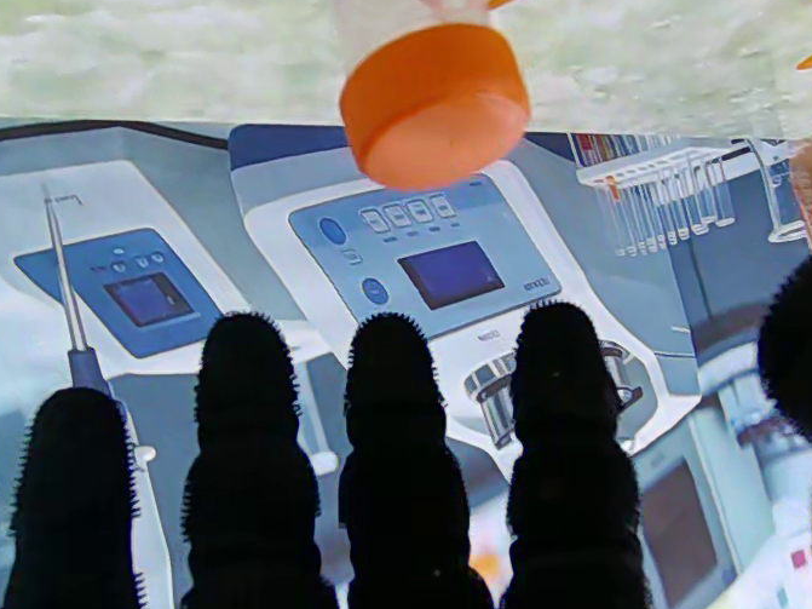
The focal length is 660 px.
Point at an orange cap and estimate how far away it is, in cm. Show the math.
Location: (436, 101)
Edge pixels: (348, 136), (521, 78)
Size in the image = sqrt((521 - 348)^2 + (136 - 78)^2) = 182 px
True size ≈ 3.3 cm
Depth = focal length * true size / size in the image = 660 * 3.3 / 182 = 12.0 cm
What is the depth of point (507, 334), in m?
0.749
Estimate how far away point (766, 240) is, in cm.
115.6
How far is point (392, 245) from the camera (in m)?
0.669
